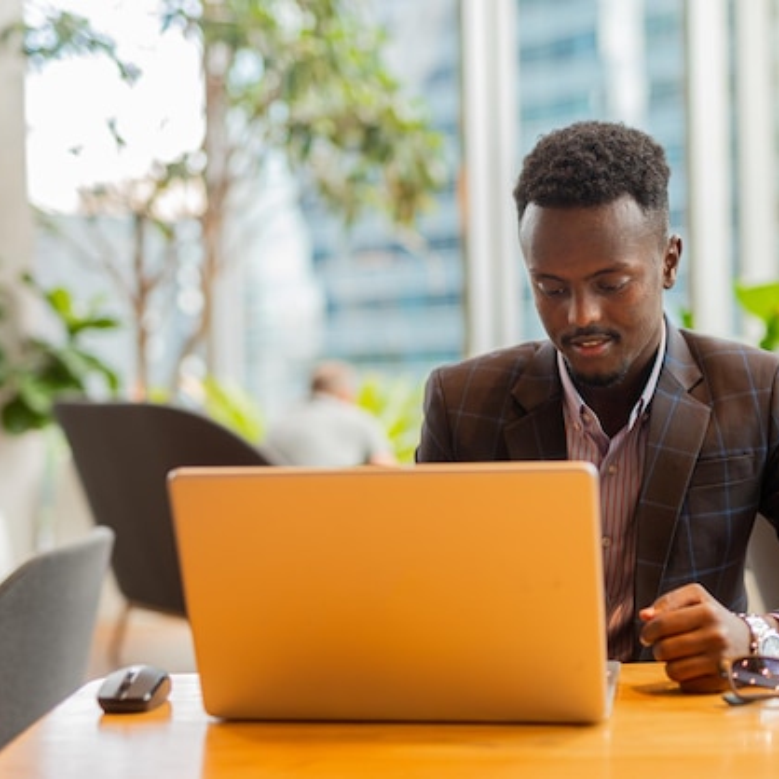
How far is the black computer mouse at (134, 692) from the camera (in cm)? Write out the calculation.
Opposite edges: (97, 691), (170, 691)
Real span ≈ 7.5 cm
Span in the image = 170 - 97 = 73 px
Focal length ≈ 1330 px
Distance from the camera = focal length · real span / span in the image = 1330 · 7.5 / 73 = 136.6 cm
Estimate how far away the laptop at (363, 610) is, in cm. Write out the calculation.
Opposite edges: (184, 596), (604, 590)
Real span ≈ 36.8 cm
Span in the image = √((604 - 184)² + (596 - 590)²) = 420 px
Distance from the camera = focal length · real span / span in the image = 1330 · 36.8 / 420 = 116.5 cm
